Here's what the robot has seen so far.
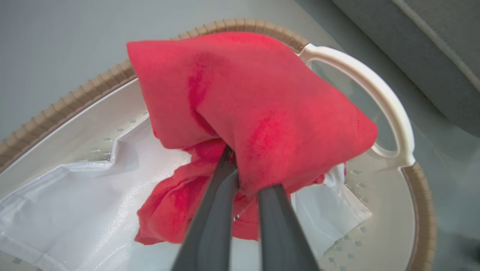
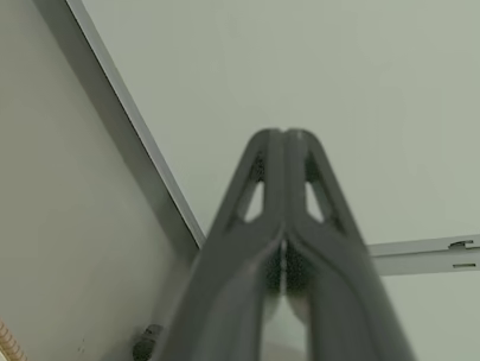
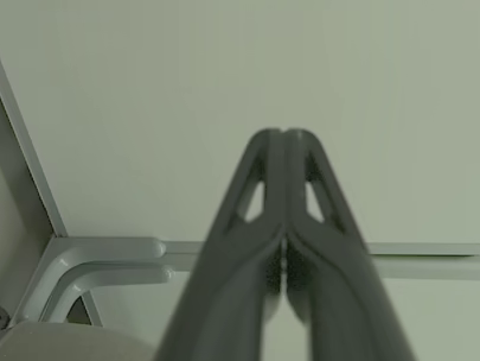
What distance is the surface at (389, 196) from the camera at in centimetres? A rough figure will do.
83 centimeters
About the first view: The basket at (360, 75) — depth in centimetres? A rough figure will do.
12 centimeters
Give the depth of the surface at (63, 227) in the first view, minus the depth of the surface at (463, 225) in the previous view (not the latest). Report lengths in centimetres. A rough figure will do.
-70 centimeters
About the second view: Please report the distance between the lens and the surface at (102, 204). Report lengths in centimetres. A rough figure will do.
85 centimeters
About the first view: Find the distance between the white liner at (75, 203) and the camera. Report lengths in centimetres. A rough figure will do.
15 centimeters
